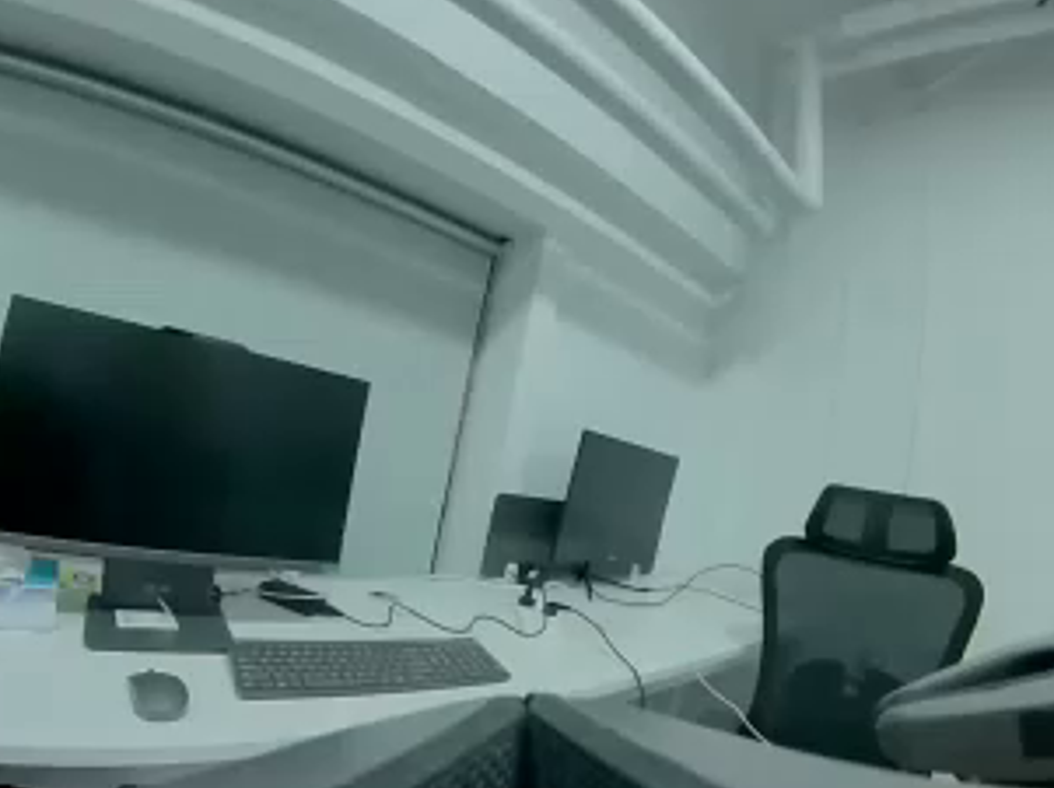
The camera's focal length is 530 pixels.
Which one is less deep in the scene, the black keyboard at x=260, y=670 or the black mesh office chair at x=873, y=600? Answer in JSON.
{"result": "black keyboard"}

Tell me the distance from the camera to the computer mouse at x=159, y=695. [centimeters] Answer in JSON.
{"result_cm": 49.3}

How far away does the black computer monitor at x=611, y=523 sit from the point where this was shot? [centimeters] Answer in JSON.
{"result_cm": 154.6}

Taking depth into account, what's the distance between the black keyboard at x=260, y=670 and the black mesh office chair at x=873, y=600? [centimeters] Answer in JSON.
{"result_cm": 124.6}

